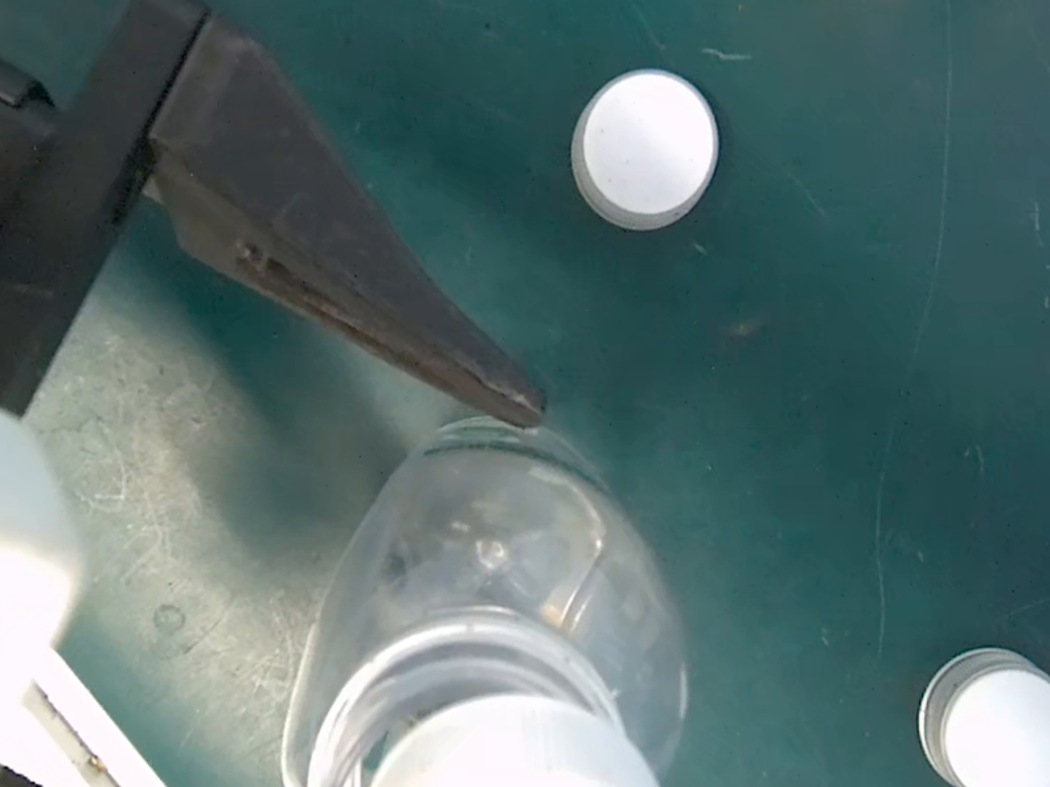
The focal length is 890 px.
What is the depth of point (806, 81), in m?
0.262
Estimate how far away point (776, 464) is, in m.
0.265
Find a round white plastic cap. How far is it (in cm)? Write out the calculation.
Position in the image: (639, 134)
Endpoints: (585, 111), (705, 186)
Size in pixels = √((705 − 585)² + (186 − 111)²) = 142 px
True size ≈ 4.0 cm
Distance from the camera = focal length × true size ÷ size in pixels = 890 × 4.0 ÷ 142 = 25.1 cm
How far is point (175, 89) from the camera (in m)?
0.119
